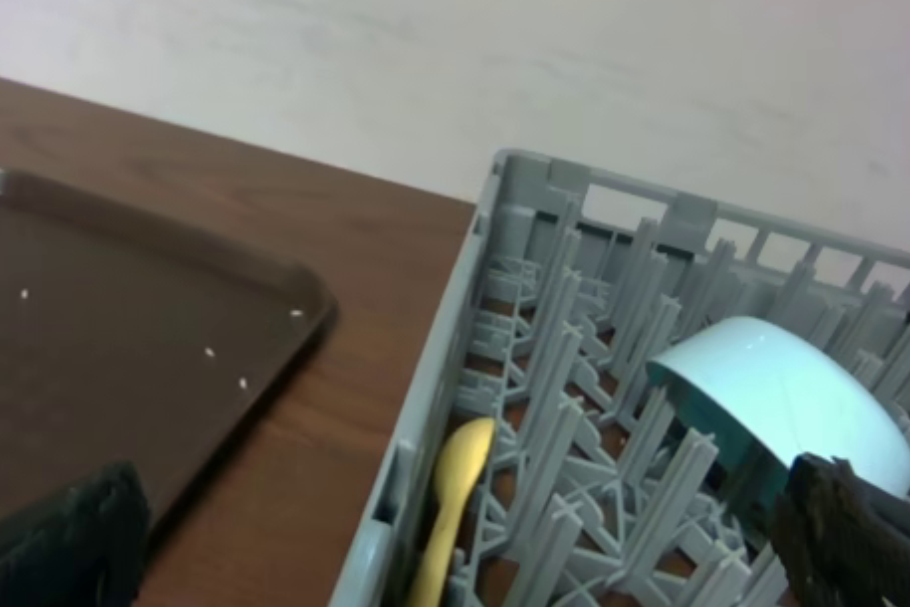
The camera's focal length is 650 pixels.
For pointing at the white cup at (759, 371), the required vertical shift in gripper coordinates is down.
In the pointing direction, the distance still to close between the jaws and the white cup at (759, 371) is 5.7 inches.
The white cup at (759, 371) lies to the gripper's right.
